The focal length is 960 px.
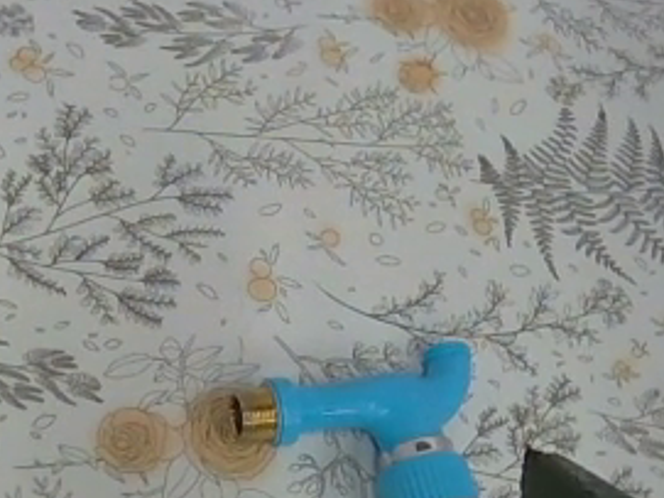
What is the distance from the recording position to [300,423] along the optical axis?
36.8 cm

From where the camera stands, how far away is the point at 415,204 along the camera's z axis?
458mm

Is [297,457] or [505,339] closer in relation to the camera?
[297,457]

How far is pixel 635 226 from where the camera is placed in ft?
1.631

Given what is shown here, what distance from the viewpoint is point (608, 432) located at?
1.445 feet

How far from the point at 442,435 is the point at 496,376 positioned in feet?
0.206

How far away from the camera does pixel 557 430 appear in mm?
432

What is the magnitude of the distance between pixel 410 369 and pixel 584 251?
4.65 inches

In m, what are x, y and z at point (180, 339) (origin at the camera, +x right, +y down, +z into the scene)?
(-0.062, 0.037, 0.389)

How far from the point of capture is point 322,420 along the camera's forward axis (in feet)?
1.224

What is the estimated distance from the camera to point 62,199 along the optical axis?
39.9 cm

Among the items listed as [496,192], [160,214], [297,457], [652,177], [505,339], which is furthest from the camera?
[652,177]

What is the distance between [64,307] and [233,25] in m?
0.167

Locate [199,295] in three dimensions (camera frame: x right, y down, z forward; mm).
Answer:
(-56, 20, 401)

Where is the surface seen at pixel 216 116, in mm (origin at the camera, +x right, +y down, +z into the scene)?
(-53, -59, 441)

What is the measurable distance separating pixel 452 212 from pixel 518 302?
0.053 m

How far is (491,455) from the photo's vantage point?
1.362 ft

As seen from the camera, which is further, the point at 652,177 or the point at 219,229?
the point at 652,177

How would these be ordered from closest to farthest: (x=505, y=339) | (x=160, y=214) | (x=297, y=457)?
1. (x=297, y=457)
2. (x=160, y=214)
3. (x=505, y=339)

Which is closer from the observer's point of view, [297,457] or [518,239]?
[297,457]

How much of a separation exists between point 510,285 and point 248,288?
0.417ft

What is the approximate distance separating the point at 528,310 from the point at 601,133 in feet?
0.386

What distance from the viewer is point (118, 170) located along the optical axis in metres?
0.413
